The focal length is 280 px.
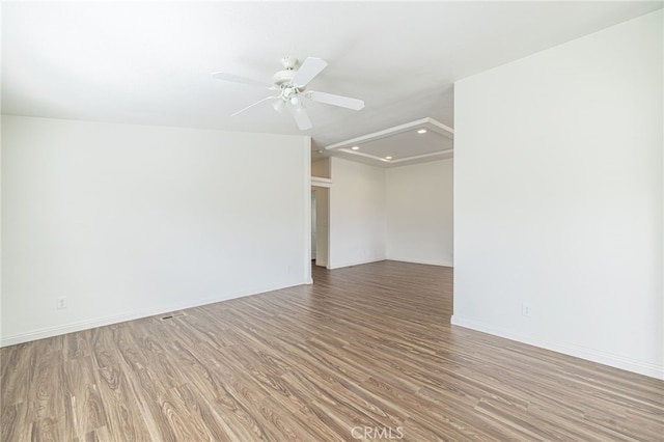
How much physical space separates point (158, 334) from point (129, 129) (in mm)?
2635

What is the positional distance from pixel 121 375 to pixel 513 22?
13.6 ft

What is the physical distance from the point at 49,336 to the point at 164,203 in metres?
1.92

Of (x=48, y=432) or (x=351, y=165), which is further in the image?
(x=351, y=165)

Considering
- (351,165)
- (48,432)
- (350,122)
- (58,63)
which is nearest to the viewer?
(48,432)

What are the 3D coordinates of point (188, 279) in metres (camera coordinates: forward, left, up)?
(4.17, 2.12, -0.86)

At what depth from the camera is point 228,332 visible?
319 centimetres

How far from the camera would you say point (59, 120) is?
10.9 feet

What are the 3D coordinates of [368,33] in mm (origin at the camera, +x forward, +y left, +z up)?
(2139, -278, 1415)

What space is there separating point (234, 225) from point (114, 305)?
1.84 m

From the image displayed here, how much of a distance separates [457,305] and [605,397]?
1397 mm

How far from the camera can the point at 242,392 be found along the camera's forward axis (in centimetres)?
209

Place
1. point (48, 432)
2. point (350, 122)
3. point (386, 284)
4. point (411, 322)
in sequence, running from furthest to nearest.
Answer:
point (386, 284) > point (350, 122) > point (411, 322) > point (48, 432)

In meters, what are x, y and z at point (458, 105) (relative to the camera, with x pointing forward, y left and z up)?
(3.16, -1.41, 1.29)

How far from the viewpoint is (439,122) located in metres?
4.45

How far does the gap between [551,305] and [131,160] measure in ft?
16.6

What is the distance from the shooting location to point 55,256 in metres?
3.29

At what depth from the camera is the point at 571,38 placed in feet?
7.86

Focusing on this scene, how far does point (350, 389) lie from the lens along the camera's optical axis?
82.7 inches

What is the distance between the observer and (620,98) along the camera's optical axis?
2.26m

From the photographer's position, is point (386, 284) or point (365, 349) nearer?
point (365, 349)

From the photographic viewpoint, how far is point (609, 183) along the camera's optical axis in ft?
7.60
